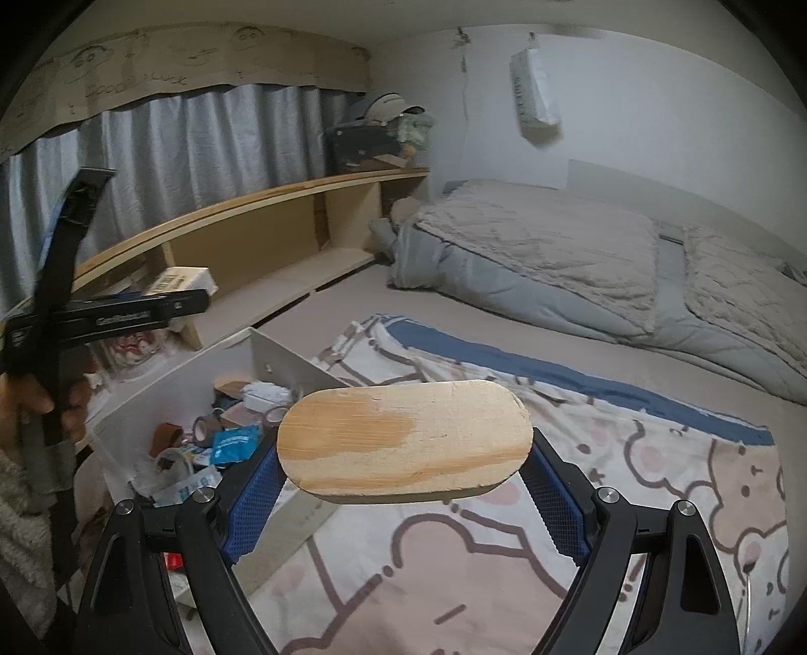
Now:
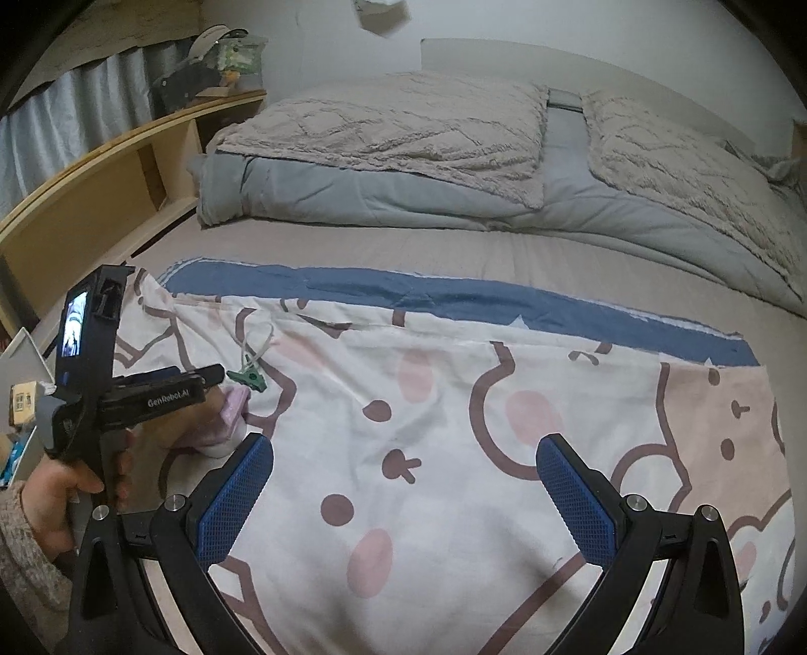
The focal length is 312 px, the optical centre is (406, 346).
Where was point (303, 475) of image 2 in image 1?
hidden
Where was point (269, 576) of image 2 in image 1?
[534, 533]
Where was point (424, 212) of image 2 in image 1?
[578, 324]
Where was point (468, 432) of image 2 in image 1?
[624, 463]
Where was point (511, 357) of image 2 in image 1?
[643, 429]
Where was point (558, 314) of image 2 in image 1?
[662, 408]
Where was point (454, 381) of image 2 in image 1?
[617, 438]
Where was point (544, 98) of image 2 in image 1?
[657, 232]
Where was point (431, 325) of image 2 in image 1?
[606, 407]
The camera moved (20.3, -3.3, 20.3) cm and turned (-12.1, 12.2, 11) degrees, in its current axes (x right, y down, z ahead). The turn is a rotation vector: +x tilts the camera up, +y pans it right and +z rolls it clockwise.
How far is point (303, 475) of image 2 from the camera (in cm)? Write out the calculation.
Same point in image 1: hidden, so can't triangulate
Depth by eye ≈ 21.0 cm
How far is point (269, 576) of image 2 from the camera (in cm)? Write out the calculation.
Same point in image 1: (534, 533)
Lens distortion: too large to triangulate
Depth by eye ≈ 15.2 cm
